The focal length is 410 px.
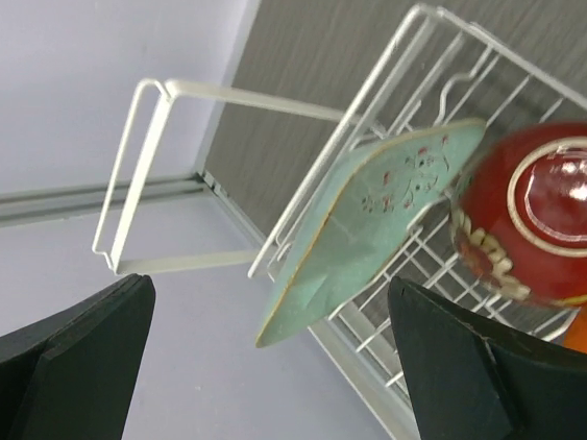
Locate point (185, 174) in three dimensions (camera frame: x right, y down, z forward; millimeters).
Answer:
(-176, -73, 659)

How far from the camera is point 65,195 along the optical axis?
52.5 centimetres

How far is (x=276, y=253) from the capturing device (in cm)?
38.5

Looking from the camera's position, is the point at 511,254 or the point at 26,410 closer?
the point at 26,410

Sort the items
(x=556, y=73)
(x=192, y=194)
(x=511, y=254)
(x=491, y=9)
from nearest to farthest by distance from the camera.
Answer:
1. (x=511, y=254)
2. (x=556, y=73)
3. (x=491, y=9)
4. (x=192, y=194)

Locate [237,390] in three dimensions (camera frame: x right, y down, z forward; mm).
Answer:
(-63, 189, 444)

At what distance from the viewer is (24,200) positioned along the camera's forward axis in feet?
1.61

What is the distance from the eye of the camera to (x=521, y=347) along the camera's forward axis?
82 millimetres

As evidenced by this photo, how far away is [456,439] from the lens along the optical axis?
0.10m

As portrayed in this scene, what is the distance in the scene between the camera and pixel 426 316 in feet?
0.37

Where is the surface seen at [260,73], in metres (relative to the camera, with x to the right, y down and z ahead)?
(-0.042, -0.182, 0.513)

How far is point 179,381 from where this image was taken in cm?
42.6

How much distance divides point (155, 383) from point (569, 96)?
0.44 meters

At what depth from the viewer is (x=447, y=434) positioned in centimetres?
10.0

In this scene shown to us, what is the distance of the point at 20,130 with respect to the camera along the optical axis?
448mm

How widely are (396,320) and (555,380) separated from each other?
78mm

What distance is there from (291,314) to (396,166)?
5.91 inches

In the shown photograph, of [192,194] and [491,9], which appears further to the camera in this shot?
[192,194]

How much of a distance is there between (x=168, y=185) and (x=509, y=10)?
1.610 feet

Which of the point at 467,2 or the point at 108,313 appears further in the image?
the point at 467,2

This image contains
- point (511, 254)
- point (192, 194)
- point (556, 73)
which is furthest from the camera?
point (192, 194)

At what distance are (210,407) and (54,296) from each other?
0.21 metres

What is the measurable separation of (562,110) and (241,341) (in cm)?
39.5
